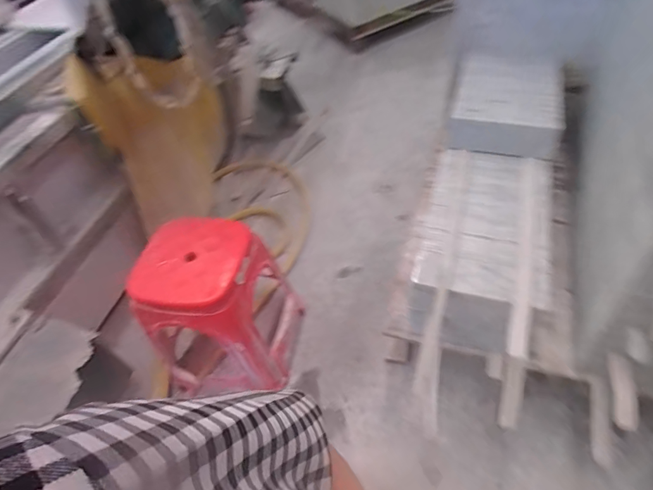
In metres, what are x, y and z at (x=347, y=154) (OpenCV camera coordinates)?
(0.116, -0.487, 2.186)

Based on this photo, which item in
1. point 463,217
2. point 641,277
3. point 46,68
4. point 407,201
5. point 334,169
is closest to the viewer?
point 641,277

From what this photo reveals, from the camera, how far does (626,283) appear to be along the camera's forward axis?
77.7cm

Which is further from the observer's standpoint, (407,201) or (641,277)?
(407,201)

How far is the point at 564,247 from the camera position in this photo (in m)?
1.19

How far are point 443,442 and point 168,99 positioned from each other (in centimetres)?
124.4

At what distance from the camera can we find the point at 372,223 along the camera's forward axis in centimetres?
170.9

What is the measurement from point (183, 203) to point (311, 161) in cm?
69.2

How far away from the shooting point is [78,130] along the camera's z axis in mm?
1180

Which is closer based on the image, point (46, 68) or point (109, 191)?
point (46, 68)

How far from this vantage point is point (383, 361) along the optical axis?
4.294ft

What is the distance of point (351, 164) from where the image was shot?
2.14 metres

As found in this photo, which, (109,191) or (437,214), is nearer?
(437,214)

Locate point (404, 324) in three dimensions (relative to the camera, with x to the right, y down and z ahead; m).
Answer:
(0.219, 0.222, 1.129)

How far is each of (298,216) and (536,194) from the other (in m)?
1.08

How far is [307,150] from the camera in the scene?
2.18m

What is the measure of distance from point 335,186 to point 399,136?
0.51 m

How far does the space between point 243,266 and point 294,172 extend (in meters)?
0.99

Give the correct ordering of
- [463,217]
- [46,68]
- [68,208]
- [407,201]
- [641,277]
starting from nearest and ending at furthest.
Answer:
[641,277], [463,217], [46,68], [68,208], [407,201]

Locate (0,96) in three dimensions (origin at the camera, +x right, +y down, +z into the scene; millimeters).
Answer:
(-885, -405, 1172)

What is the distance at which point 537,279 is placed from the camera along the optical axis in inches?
36.69

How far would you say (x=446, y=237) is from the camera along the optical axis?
1.04 m

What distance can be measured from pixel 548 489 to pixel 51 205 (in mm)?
1665
